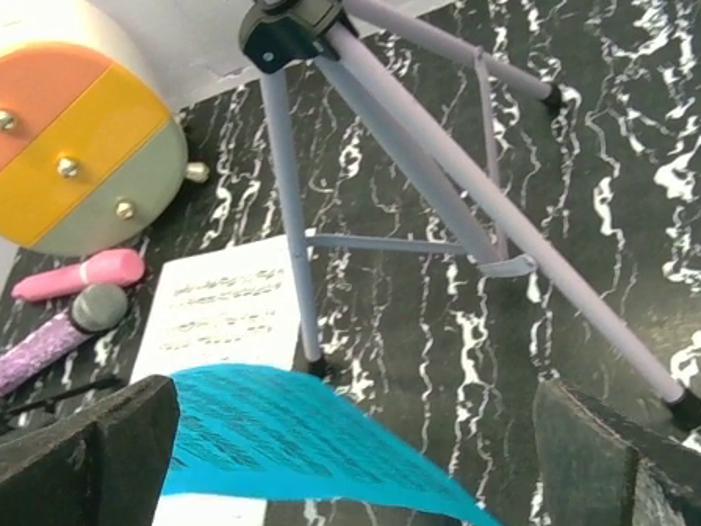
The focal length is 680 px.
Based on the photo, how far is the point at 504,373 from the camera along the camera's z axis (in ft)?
1.602

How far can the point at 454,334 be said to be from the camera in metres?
0.529

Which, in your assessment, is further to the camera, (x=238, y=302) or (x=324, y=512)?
(x=238, y=302)

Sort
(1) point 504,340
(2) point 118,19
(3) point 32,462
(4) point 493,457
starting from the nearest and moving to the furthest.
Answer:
(3) point 32,462
(4) point 493,457
(1) point 504,340
(2) point 118,19

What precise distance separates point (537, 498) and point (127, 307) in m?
0.521

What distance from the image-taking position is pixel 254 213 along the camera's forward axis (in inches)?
29.08

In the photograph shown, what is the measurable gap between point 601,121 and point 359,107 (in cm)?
29.0

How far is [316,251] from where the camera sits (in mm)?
658

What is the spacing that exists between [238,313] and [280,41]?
38.7cm

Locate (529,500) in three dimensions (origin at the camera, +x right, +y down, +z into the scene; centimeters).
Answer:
(11.9, 15.7, 43.3)

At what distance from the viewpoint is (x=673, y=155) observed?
501 mm

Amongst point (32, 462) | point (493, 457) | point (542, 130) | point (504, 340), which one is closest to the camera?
point (32, 462)

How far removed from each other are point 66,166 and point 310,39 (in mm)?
474

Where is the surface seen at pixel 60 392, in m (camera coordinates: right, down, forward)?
(-0.325, 0.146, 0.770)

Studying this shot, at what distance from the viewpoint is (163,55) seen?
0.894 m

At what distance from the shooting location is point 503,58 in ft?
2.134

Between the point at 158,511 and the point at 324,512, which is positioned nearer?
the point at 324,512

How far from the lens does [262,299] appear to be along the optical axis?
66.7 centimetres

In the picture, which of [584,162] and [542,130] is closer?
[584,162]

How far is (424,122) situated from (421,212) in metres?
0.280

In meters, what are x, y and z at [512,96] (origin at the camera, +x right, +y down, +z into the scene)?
(0.148, -0.150, 0.619)

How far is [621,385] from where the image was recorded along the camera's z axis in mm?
438

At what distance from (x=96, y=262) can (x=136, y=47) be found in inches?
10.18
